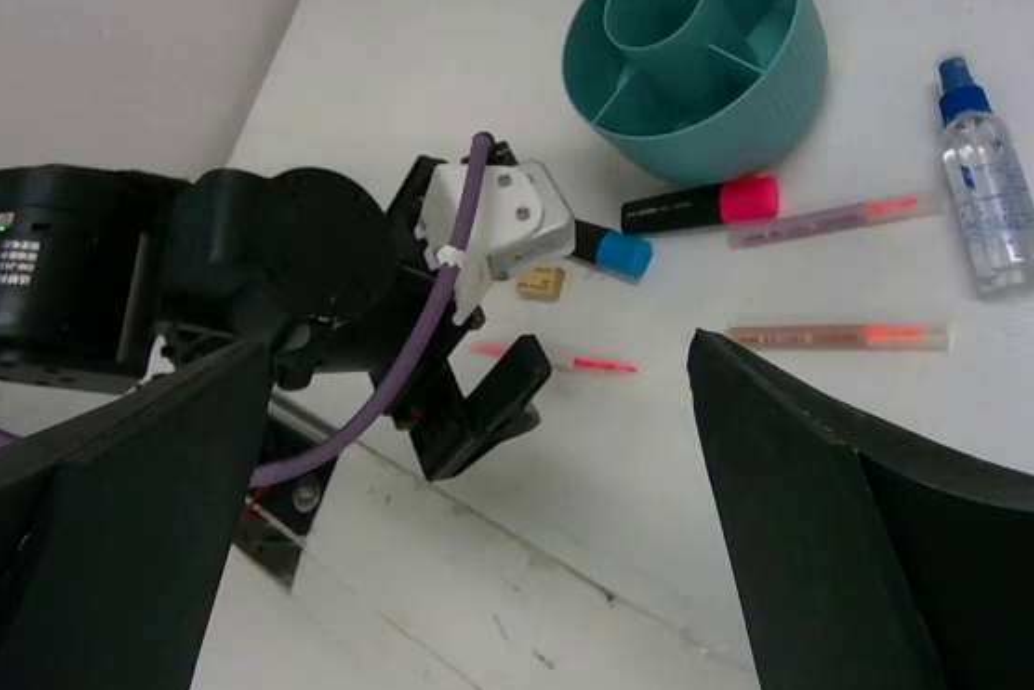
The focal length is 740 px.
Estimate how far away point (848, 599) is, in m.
0.081
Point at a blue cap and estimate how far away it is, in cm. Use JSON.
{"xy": [966, 95], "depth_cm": 38.5}
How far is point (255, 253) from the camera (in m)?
0.238
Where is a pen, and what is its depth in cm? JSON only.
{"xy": [882, 211], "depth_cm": 41.0}
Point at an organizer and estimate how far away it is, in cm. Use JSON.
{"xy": [696, 39], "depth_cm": 39.9}
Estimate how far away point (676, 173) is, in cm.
45.3
